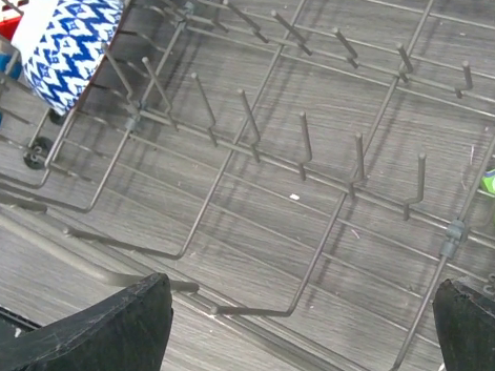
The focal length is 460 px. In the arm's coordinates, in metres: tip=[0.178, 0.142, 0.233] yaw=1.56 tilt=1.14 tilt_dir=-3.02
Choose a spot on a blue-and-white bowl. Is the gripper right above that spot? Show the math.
Blue-and-white bowl: pixel (66, 28)
Going straight down, the gripper lands at: (382, 322)
Offset right in the picture ~ -0.221 m
Offset up in the picture ~ 0.223 m
Picture right, in the arm's axes = (cos(yaw), sin(yaw)) = (cos(1.56), sin(1.56)) = (0.011, 1.000)
Picture up, in the arm's axes = (-sin(yaw), cos(yaw)) = (-1.000, 0.011)
Move = offset right * picture right + offset up * picture up = -0.221 * (0.011, 1.000) + 0.223 * (-1.000, 0.011) = (-0.225, -0.219) m
Target = tip + move = (0.178, 0.142) + (-0.225, -0.219) = (-0.047, -0.077) m
Length of the move = sqrt((-0.225)**2 + (-0.219)**2) = 0.314 m
Lined up (within 0.02 m)? 0.314 >= 0.02, so no
